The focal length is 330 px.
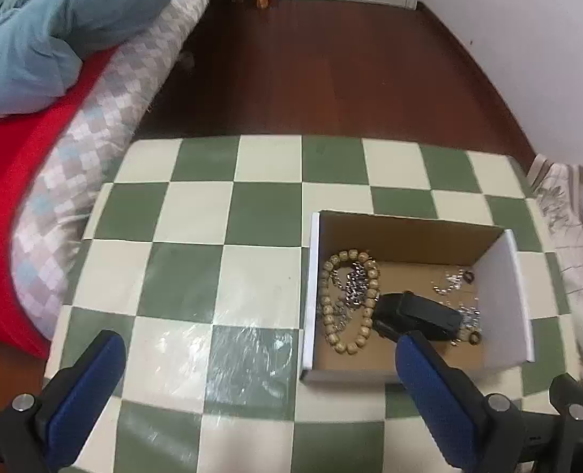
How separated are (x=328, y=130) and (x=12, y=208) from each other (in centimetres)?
95.0

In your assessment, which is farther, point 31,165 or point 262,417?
point 31,165

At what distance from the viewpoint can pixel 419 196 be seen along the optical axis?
354 mm

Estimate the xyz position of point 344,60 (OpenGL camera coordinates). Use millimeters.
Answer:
(249, 777, -1300)

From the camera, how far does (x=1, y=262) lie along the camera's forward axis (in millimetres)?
269

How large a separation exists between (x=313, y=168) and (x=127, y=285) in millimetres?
237

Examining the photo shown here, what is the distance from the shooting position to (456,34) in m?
1.389

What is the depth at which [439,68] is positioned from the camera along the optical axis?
4.357ft

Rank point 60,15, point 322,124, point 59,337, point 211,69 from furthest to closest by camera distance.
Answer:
1. point 211,69
2. point 322,124
3. point 60,15
4. point 59,337

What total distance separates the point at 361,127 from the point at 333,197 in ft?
2.677

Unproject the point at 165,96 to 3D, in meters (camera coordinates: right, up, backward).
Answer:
(-0.489, 0.563, -1.153)

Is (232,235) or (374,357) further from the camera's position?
(232,235)

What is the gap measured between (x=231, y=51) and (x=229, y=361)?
4.797ft

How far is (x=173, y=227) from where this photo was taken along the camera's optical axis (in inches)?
12.89

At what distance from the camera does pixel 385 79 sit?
1.235m

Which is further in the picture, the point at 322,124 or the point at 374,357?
the point at 322,124

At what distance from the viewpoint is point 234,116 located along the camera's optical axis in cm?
108.1

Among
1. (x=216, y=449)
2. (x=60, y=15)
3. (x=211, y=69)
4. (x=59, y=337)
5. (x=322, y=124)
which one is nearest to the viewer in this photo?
(x=216, y=449)

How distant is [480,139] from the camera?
1080mm

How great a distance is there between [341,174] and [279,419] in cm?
26.2

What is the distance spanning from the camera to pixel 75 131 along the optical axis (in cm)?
38.6

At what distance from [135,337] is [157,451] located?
107mm

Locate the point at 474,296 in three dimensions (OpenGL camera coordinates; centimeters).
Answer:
(18.6, -5.9, -29.1)
